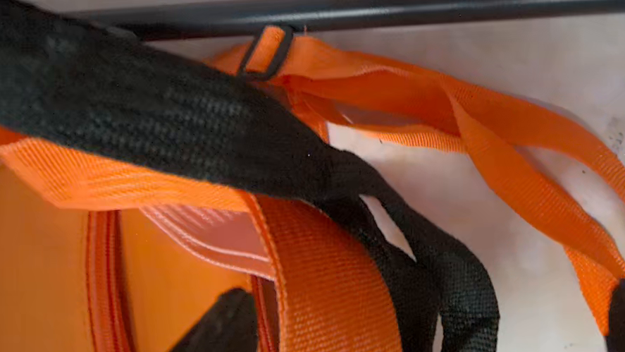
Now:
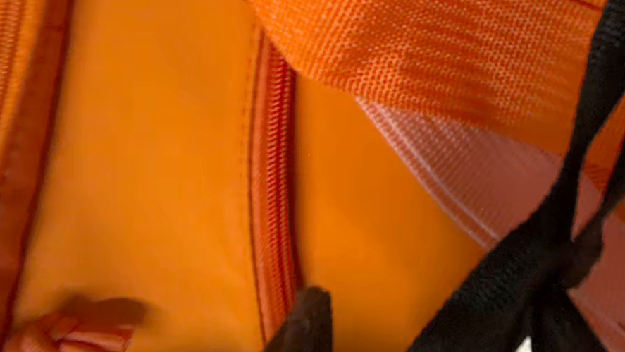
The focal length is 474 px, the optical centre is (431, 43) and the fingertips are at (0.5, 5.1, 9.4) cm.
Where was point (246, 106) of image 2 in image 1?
[83, 248]
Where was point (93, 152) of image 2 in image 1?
out of view
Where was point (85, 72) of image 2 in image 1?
out of view
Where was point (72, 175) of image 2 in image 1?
out of view
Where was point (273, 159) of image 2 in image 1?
[105, 279]
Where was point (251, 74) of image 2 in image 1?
[85, 227]
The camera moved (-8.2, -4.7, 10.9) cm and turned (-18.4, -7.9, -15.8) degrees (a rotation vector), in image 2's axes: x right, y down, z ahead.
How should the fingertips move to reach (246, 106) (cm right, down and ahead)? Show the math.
Match in image 1: (83, 248)
Lens distortion: small, but non-square pixels can throw off triangulation
Depth by eye ≈ 14.3 cm
Right of the camera = (x - centre x) · depth / focal length = (246 - 431) · 14.3 / 474 = -5.6 cm
Down from the camera = (y - centre y) · depth / focal length = (106 - 43) · 14.3 / 474 = 1.9 cm
Offset = (right, down, depth) - fingertips = (-5.6, 1.9, 14.3) - (0.5, 5.1, 9.4) = (-6.1, -3.2, 4.9) cm
If I closed now, would that point be between the fingertips? no
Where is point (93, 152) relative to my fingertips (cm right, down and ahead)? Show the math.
Match in image 1: out of view, so can't triangulate
Depth by eye ≈ 15.3 cm
Right of the camera ≈ -10.9 cm
Down from the camera ≈ 3.3 cm
Offset = (right, down, depth) - fingertips = (-10.9, 3.3, 15.3) - (0.5, 5.1, 9.4) = (-11.4, -1.8, 5.9) cm
If I closed now, would that point be between the fingertips? no
